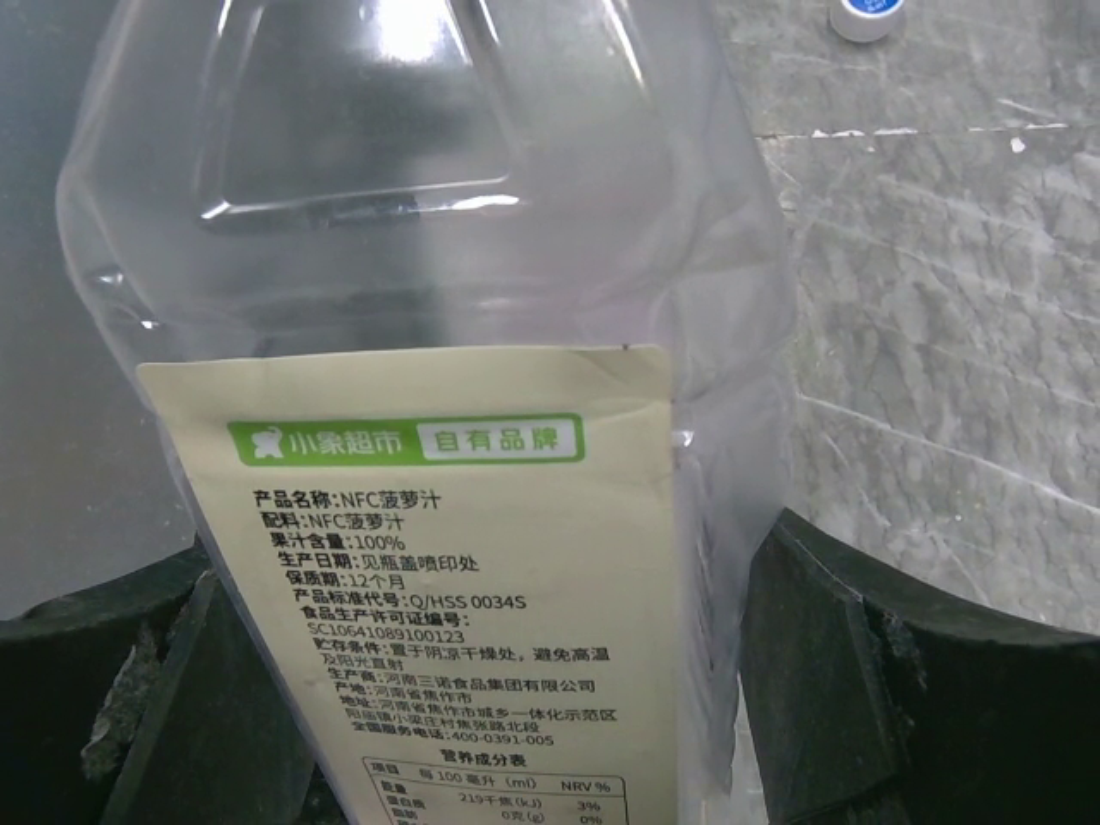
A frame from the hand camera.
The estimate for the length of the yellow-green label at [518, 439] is three centimetres.
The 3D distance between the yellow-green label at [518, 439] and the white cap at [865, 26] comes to thirty-three centimetres.
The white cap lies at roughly thirty centimetres from the camera.
